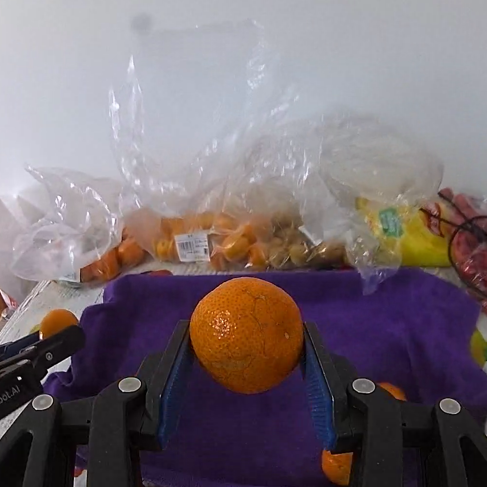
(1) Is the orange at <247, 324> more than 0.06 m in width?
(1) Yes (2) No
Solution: 2
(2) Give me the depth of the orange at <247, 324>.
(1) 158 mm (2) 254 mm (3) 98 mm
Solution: 3
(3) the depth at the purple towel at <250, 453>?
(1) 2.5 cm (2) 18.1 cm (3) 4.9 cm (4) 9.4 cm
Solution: 2
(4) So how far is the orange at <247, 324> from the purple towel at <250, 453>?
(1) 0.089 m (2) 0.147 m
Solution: 2
